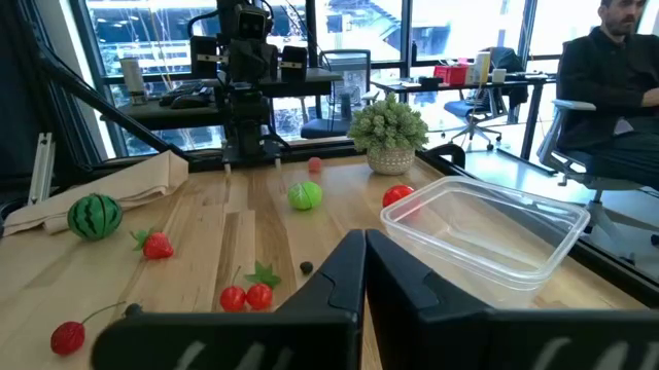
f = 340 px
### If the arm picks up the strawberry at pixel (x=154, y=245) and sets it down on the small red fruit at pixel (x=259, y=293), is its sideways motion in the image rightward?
Yes

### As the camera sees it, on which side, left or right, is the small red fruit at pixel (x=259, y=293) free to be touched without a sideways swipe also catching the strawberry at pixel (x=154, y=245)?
Right

